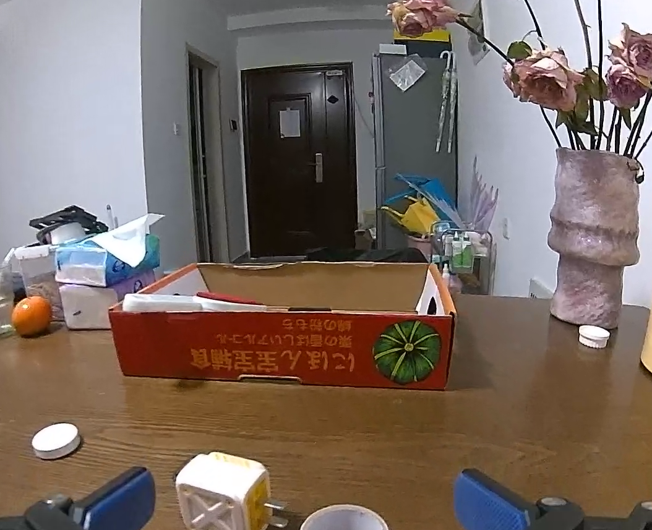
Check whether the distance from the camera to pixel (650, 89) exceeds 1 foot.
yep
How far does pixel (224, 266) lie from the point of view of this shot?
2.1 feet
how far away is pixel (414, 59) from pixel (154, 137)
6.0 feet
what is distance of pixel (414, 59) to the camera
9.6 feet
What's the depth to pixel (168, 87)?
10.1 feet
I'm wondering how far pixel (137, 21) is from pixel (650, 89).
9.8 feet
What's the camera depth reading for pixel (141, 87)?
8.7 feet
